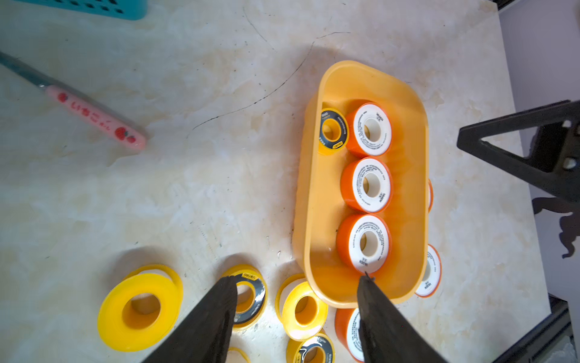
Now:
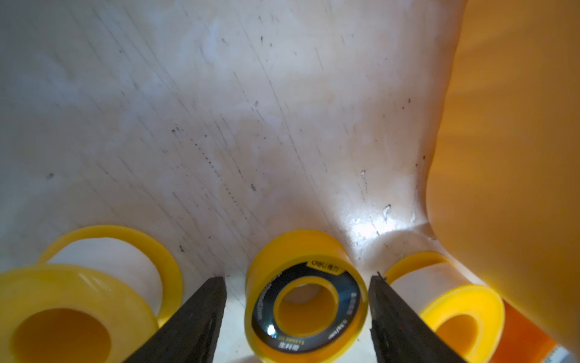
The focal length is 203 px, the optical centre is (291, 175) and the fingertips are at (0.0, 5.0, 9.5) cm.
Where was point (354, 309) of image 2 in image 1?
[262, 298]
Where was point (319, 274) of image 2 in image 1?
[247, 280]
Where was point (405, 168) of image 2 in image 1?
[285, 234]
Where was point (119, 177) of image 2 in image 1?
[165, 242]
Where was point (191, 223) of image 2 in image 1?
[192, 262]
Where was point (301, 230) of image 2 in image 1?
[241, 264]
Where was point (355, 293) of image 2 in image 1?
[262, 290]
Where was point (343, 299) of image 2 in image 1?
[257, 292]
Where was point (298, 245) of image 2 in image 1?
[239, 268]
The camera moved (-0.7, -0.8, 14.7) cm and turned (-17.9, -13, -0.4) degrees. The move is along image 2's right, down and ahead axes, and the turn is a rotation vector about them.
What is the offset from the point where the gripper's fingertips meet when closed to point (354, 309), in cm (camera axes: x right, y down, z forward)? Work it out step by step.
Same point in image 1: (262, 298)
Lens distortion: small, but non-square pixels can throw off triangulation
Depth by eye ≈ 9.0 cm
Right of the camera ≈ 2.8 cm
Down from the camera ≈ 5.6 cm
Offset = (right, down, depth) - fingertips = (2.8, 5.6, 9.0) - (0.0, 5.0, 9.5) = (2.8, 0.6, -0.5) cm
Between the fingers? maybe
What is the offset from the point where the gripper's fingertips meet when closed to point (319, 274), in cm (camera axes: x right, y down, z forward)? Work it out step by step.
Same point in image 1: (247, 280)
Lens distortion: small, but non-square pixels can throw off triangulation
Depth by eye ≈ 8.2 cm
Right of the camera ≈ 1.1 cm
Down from the camera ≈ 3.7 cm
Offset = (right, down, depth) - fingertips = (1.1, 3.7, 8.2) - (0.0, 5.0, 9.5) = (1.1, -1.3, -1.3) cm
Between the fingers? maybe
